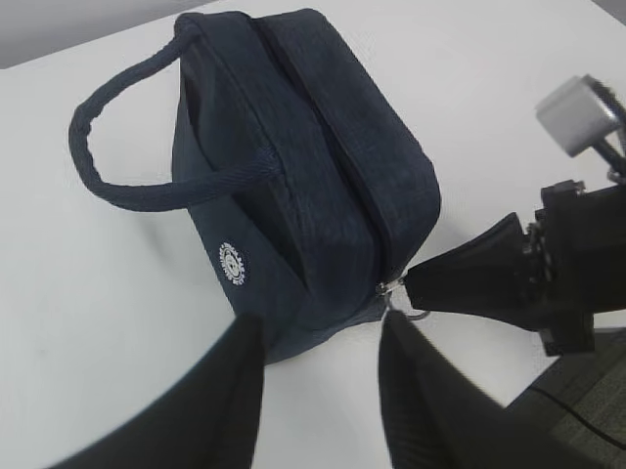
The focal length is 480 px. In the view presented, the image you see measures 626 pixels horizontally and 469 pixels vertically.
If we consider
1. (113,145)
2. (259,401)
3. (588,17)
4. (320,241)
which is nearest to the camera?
(259,401)

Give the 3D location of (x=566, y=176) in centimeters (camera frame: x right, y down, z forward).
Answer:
(27.3, -4.6, 52.3)

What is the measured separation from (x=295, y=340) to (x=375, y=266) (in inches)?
3.75

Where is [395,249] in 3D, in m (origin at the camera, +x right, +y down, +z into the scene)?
(0.040, 0.015, 0.236)

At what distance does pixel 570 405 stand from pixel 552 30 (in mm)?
870

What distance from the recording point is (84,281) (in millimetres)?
404

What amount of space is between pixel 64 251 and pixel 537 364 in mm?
416

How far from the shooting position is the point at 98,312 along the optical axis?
393 mm

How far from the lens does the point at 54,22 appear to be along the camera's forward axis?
1.748 ft

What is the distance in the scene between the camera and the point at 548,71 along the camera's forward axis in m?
0.605

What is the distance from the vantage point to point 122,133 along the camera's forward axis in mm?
483

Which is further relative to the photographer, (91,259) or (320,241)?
(91,259)

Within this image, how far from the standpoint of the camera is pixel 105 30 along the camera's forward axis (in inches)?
22.58

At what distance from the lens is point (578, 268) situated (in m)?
0.226

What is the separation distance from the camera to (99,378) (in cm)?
36.8

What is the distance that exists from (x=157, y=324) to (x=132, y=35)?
344mm

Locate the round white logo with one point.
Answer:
(233, 262)

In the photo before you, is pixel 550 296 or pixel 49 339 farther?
pixel 49 339
